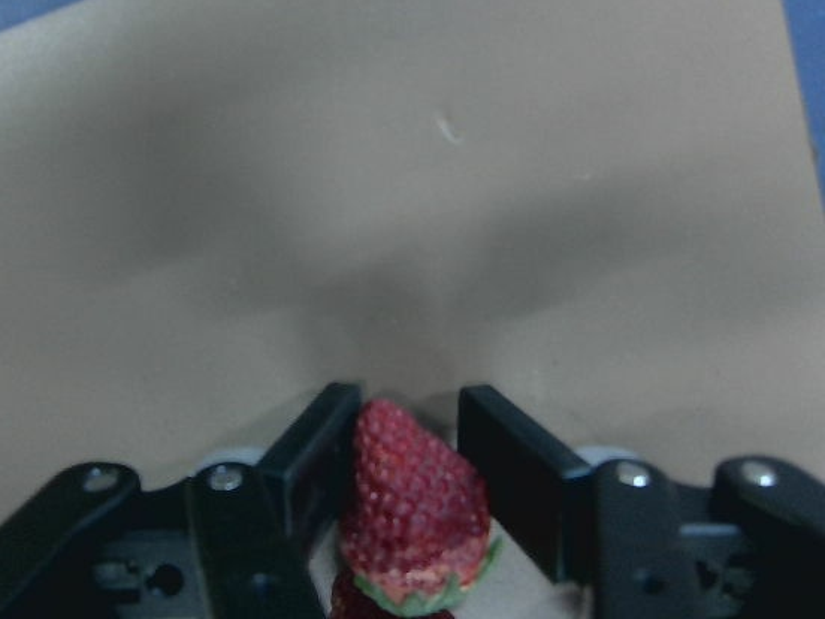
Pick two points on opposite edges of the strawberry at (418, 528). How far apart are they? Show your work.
True size ≈ 2.8 cm
Edge pixels: (355, 477), (478, 576)
Apparent size = √((478 − 355)² + (576 − 477)²) = 158 px
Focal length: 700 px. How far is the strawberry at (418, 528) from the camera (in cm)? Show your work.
Distance from the camera = focal length × true size ÷ apparent size = 700 × 2.8 ÷ 158 = 12.4 cm
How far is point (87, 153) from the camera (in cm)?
13.9
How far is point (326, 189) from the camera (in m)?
0.140
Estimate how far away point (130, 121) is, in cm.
13.7
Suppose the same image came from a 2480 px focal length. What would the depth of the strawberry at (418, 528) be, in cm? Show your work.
Distance from the camera = focal length × true size ÷ apparent size = 2480 × 2.8 ÷ 158 = 43.9 cm
